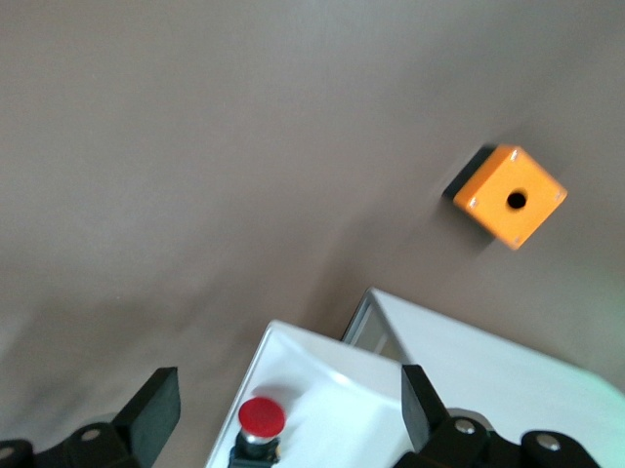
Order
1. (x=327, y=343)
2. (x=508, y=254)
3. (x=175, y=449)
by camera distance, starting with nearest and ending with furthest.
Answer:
(x=327, y=343) → (x=508, y=254) → (x=175, y=449)

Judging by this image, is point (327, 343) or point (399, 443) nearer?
point (327, 343)

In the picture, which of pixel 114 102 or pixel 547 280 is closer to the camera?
pixel 114 102

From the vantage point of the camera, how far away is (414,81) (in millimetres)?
390

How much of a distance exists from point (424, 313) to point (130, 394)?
1.241 ft

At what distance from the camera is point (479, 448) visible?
0.10 metres

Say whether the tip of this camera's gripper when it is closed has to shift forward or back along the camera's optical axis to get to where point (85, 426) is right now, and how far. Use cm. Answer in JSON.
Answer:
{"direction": "back", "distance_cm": 5.9}

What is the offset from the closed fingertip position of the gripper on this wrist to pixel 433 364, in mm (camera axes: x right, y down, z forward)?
(109, 48, 150)

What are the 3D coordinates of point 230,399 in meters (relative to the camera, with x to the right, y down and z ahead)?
(-0.108, 0.211, 0.485)

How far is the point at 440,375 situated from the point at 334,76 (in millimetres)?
299

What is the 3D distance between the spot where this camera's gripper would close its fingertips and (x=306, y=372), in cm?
14.5

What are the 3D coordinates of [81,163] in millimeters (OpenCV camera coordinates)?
(-245, -76, 394)

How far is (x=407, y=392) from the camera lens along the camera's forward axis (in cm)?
13.7

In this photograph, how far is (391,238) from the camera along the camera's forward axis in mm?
436

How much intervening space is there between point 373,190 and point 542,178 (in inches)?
6.51

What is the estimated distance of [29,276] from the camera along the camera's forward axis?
0.42 metres

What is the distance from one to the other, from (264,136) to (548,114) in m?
0.31

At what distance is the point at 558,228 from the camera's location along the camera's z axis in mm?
445

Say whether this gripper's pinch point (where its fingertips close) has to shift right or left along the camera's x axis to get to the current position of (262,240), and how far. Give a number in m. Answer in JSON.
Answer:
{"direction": "left", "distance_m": 0.049}

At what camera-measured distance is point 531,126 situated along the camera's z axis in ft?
1.35

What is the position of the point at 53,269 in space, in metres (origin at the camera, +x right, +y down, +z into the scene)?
(-0.295, 0.038, 0.422)

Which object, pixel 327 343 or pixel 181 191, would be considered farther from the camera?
pixel 181 191

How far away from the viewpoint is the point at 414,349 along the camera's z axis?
327 mm

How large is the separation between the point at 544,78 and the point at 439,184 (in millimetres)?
153

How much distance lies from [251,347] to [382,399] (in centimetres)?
24.9

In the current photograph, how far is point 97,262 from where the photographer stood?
0.42 m

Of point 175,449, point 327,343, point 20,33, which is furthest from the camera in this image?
point 175,449
